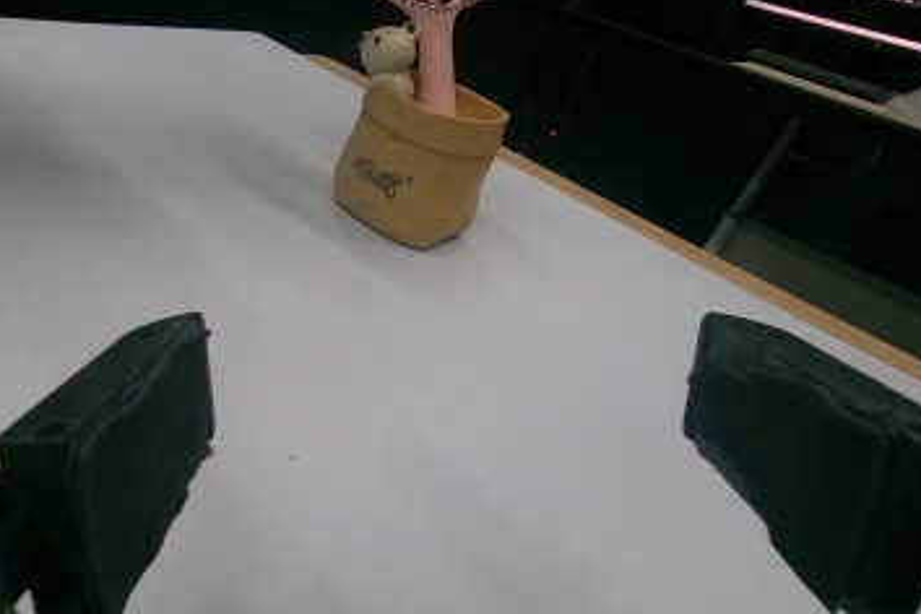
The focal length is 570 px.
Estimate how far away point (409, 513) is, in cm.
17.7
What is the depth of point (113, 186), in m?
0.29
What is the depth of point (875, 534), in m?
0.06
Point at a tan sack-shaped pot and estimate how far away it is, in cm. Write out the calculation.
Position in the image: (420, 152)
Endpoints: (353, 133), (480, 185)
Size in the image = sqrt((480 - 353)^2 + (185 - 133)^2) = 137 px
Actual size: about 7.5 cm
Distance from the camera = focal length * actual size / size in the image = 570 * 7.5 / 137 = 31.2 cm
